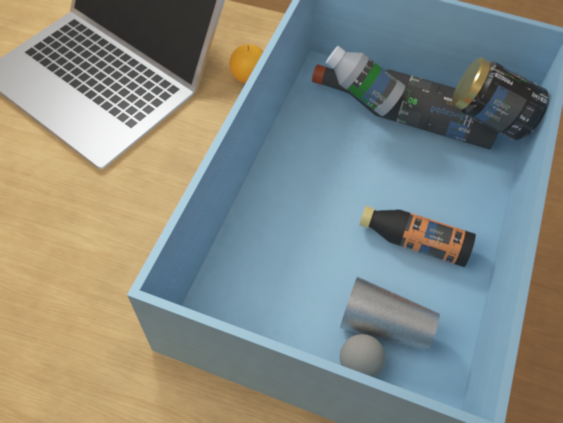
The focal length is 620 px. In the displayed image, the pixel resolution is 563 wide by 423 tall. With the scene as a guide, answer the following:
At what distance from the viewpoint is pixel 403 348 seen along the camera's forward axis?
809 mm

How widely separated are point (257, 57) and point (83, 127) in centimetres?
30.0

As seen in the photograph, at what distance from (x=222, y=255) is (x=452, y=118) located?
1.326 ft

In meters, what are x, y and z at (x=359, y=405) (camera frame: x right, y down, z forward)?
(0.085, 0.209, 0.673)

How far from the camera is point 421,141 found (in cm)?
99.4

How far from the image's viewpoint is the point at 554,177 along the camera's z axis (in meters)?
1.894

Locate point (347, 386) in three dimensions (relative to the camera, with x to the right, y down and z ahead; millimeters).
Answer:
(68, 180, 640)

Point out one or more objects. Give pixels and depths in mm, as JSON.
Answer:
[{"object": "ball", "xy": [363, 354], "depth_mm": 746}, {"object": "bottle", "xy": [366, 80], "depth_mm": 896}, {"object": "jar", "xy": [500, 99], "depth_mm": 845}, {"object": "laptop", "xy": [111, 71], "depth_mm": 1050}]

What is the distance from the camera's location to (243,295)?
2.773ft

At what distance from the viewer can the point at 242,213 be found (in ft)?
3.000

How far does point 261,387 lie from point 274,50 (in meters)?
0.456

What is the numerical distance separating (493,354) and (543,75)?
0.489 metres

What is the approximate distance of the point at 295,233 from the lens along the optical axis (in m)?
0.899

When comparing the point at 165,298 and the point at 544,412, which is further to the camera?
the point at 544,412

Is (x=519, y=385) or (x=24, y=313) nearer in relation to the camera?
(x=24, y=313)

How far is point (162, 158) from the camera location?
97.1 centimetres

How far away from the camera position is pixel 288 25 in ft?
2.966

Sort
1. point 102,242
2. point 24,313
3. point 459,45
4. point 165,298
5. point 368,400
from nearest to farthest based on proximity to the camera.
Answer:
point 368,400
point 165,298
point 24,313
point 102,242
point 459,45
